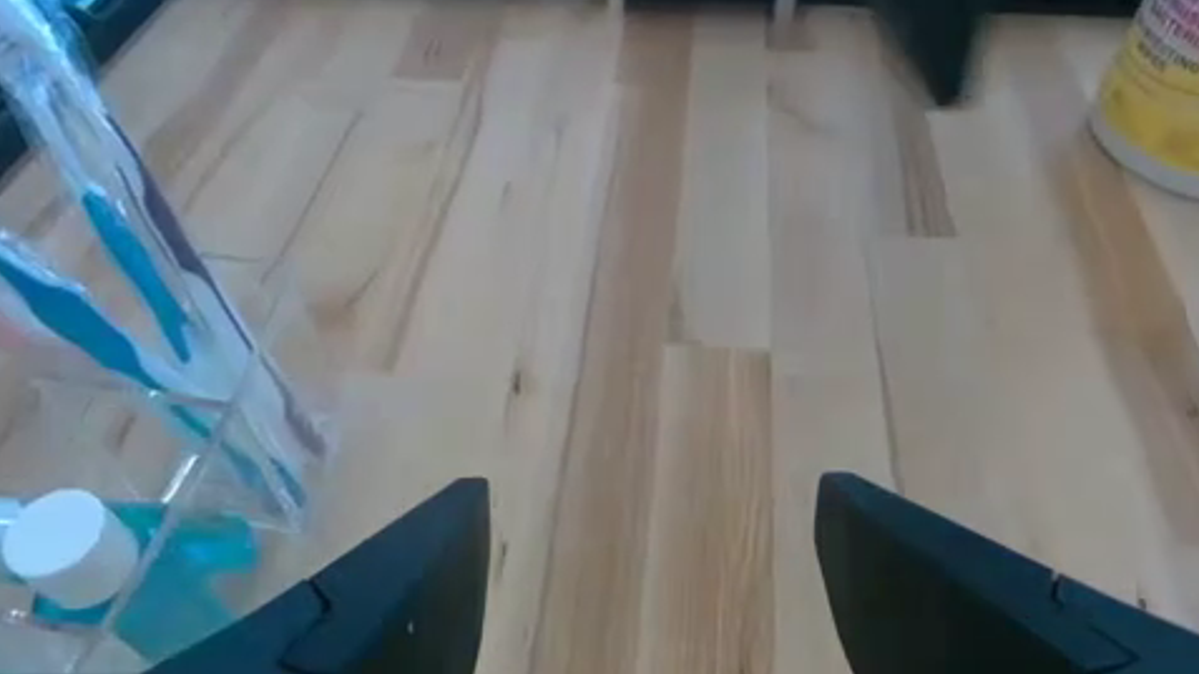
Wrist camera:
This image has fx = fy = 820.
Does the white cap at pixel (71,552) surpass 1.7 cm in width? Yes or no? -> Yes
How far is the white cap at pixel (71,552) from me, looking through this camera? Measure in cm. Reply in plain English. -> Close to 19.4 cm.
